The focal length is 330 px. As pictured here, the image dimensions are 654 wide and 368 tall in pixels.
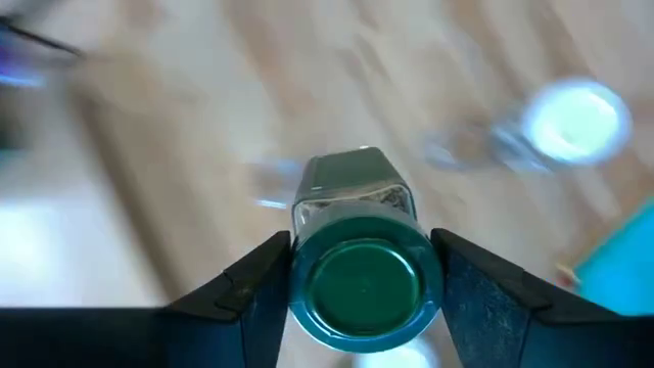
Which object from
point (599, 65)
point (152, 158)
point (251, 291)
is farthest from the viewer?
point (152, 158)

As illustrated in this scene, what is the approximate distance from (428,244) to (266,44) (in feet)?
0.962

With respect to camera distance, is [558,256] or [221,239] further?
[221,239]

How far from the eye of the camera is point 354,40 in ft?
1.011

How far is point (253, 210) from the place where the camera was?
0.329 metres

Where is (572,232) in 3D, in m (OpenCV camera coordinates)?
(0.210, 0.039, 0.283)

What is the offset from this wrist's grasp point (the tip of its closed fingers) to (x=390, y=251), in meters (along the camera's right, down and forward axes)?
(0.006, -0.002, -0.022)

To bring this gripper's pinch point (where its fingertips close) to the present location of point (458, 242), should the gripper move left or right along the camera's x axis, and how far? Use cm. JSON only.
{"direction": "right", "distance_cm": 2.6}

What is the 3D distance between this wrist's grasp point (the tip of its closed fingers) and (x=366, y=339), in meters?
0.029

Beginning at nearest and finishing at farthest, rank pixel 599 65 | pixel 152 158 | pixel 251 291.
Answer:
pixel 251 291 < pixel 599 65 < pixel 152 158

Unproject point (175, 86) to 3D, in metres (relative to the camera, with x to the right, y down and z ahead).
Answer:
(-0.158, -0.103, 0.338)

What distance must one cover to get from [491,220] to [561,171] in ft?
0.236

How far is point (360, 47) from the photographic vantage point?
307 mm

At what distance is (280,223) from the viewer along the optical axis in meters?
0.325

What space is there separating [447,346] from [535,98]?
23.4 cm

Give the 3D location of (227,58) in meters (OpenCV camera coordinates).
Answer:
(-0.102, -0.128, 0.328)

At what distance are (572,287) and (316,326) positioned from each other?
11.39 inches

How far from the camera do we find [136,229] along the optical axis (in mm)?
305

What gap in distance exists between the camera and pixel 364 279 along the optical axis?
0.295 ft

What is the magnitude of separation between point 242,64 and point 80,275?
0.839ft

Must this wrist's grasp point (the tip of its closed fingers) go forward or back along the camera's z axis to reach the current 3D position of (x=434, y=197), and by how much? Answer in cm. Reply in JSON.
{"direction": "forward", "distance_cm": 19.1}

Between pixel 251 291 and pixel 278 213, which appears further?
pixel 278 213

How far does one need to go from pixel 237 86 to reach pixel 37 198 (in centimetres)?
22.2

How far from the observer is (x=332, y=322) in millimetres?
93

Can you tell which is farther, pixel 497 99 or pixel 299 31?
pixel 299 31

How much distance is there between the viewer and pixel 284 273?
8.5 cm

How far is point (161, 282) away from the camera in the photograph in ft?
0.996
